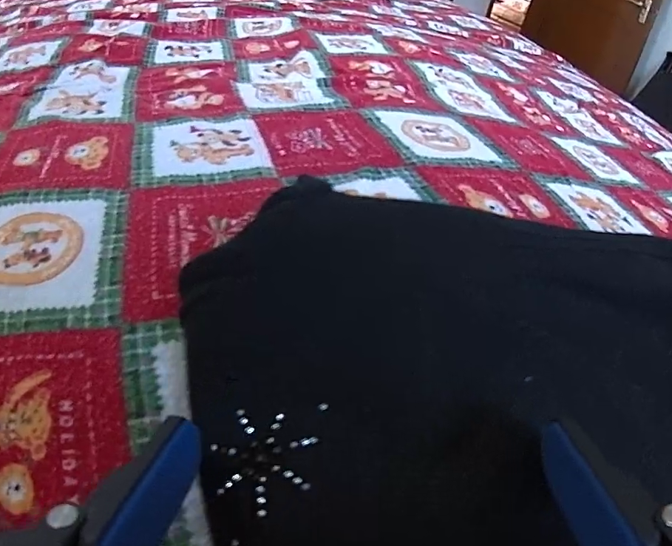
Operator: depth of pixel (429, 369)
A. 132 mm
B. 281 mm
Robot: A
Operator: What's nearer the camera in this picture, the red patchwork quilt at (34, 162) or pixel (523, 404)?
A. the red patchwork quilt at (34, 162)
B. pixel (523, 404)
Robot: B
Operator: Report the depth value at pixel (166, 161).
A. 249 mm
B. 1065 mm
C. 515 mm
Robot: A
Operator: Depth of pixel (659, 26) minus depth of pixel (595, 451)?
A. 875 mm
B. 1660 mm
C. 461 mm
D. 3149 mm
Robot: B
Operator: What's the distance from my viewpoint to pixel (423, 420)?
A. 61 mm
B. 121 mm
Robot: B
